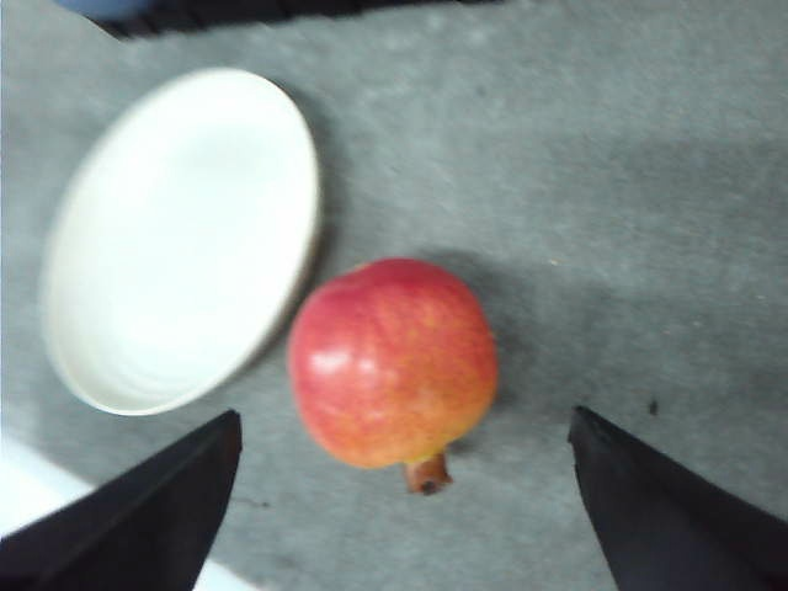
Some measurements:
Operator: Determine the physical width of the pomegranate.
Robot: I'd say 74 mm.
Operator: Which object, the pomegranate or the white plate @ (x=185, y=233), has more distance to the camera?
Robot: The white plate is further away.
